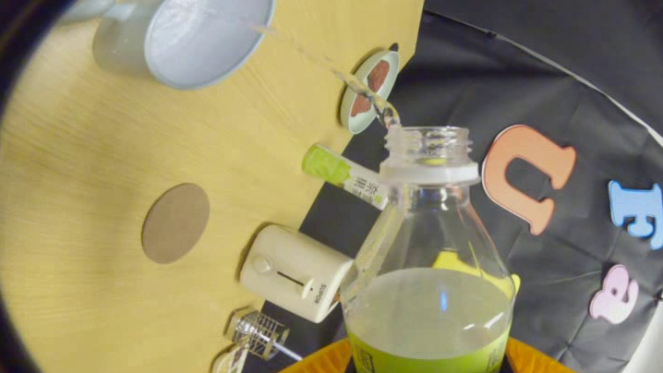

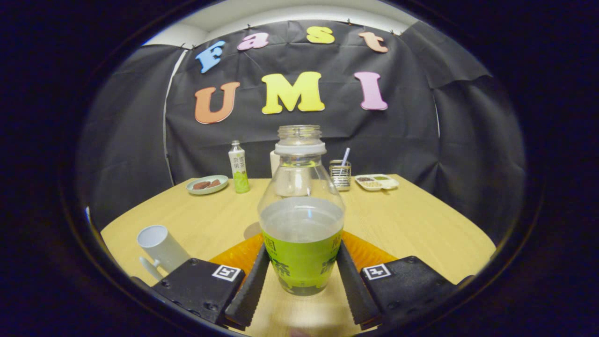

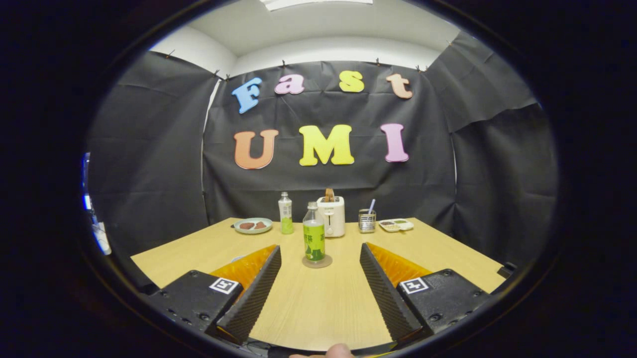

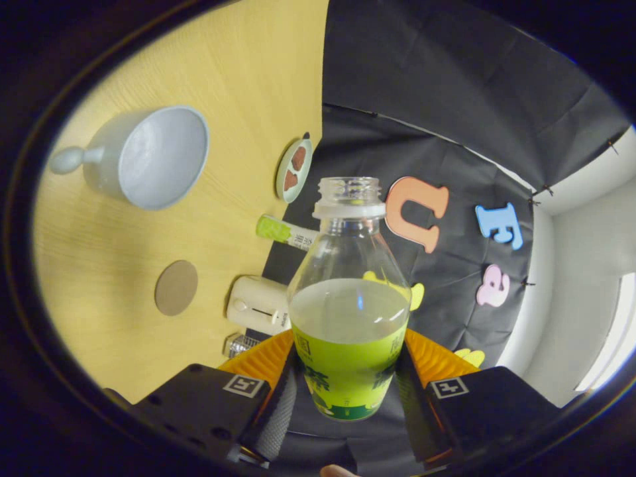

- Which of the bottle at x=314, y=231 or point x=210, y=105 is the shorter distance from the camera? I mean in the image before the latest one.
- The bottle at x=314, y=231.
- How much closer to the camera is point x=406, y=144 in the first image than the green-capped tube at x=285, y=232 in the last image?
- 42.0 centimetres.
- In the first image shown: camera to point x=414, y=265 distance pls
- About 8.7 centimetres.
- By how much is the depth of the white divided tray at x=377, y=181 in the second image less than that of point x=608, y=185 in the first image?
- 10.9 centimetres.
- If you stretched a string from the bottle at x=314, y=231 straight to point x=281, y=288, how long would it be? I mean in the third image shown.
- About 20.1 centimetres.
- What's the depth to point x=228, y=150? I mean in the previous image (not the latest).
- About 95.3 centimetres.
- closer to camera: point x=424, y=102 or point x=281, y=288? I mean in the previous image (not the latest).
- Point x=281, y=288.
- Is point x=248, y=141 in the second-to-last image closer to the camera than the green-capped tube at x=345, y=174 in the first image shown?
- No.
